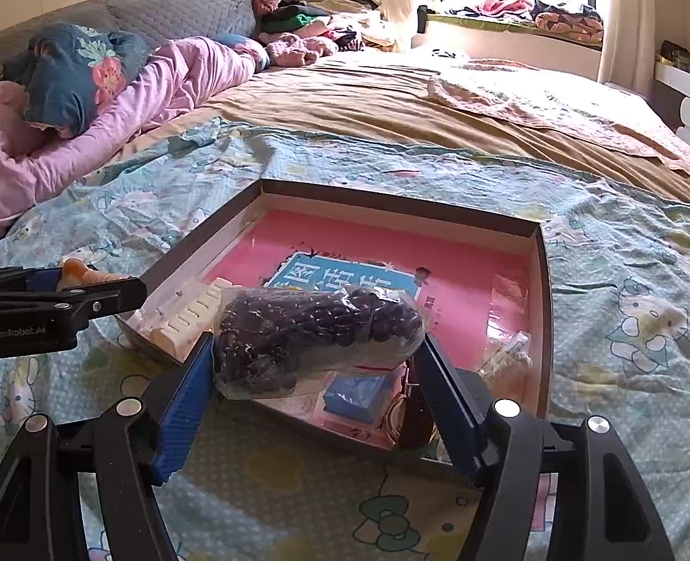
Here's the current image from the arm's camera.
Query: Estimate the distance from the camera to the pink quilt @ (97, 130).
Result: 21.7 inches
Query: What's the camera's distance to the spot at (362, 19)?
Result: 70.7 inches
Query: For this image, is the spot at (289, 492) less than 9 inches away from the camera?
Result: yes
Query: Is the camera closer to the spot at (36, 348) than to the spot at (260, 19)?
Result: yes
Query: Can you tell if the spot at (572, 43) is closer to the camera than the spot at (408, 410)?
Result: no
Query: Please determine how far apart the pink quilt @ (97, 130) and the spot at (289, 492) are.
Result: 30.4 inches
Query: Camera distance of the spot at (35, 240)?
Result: 14.7 inches
